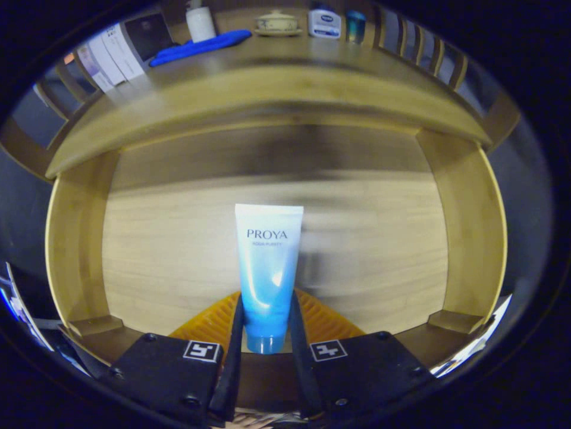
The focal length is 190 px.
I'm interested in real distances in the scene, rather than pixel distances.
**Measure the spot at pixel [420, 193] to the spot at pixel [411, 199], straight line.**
approximately 2.1 cm

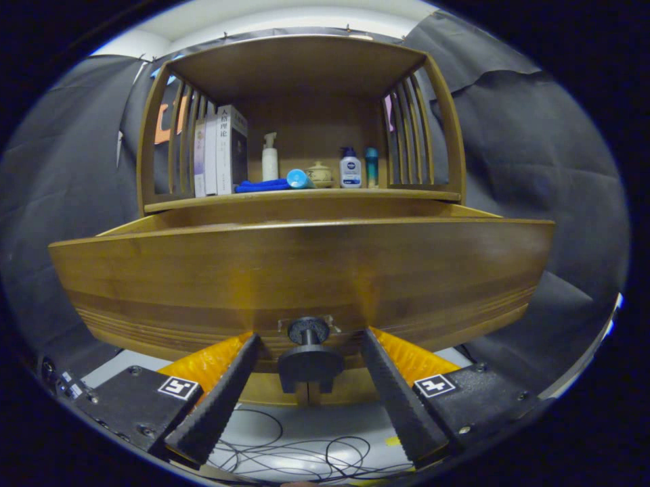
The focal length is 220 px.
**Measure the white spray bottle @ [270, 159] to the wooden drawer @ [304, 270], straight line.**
approximately 51.6 cm

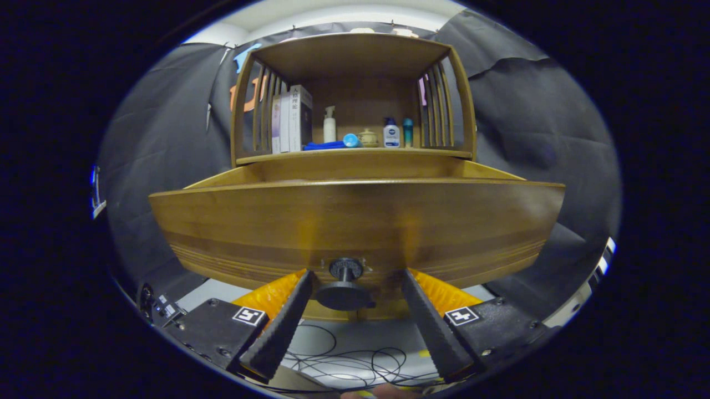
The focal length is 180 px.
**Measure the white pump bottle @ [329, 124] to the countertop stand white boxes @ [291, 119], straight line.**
approximately 15.9 cm

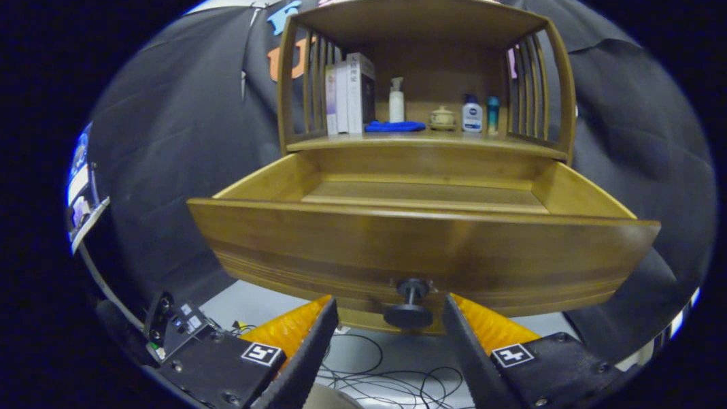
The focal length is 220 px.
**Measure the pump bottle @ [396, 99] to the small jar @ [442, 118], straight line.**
approximately 15.2 cm

